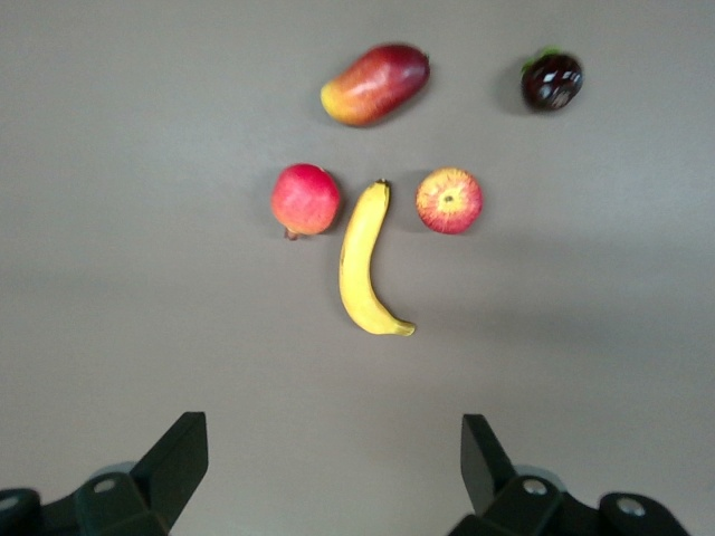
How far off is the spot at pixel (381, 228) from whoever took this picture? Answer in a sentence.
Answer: That's 53.3 centimeters.
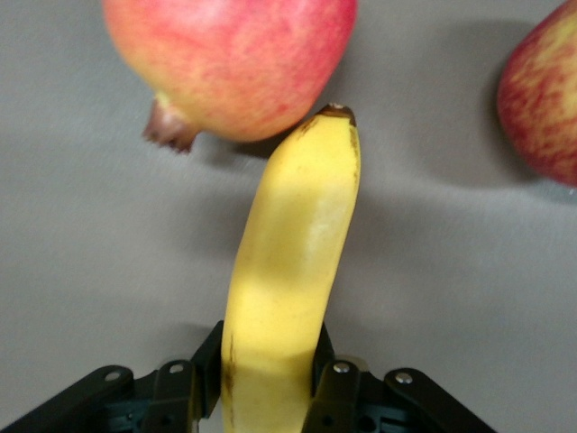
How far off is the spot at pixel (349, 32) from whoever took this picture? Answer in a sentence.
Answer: That's 10.3 centimeters.
